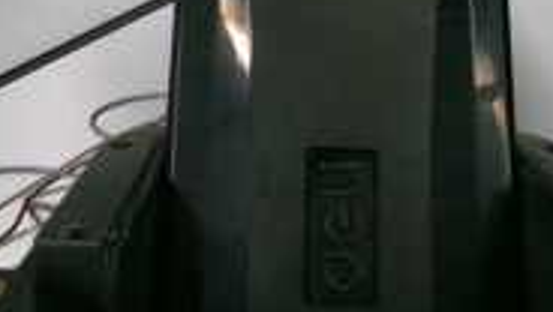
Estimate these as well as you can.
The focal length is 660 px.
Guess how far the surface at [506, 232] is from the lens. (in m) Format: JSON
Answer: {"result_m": 0.079}
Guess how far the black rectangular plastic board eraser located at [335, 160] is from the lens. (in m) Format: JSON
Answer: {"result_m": 0.078}
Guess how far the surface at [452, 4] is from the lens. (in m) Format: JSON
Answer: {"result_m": 0.081}
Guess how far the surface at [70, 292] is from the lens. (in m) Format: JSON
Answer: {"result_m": 0.063}
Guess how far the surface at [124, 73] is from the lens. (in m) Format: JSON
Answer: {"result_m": 0.166}
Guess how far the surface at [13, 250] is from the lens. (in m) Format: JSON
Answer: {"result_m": 0.152}
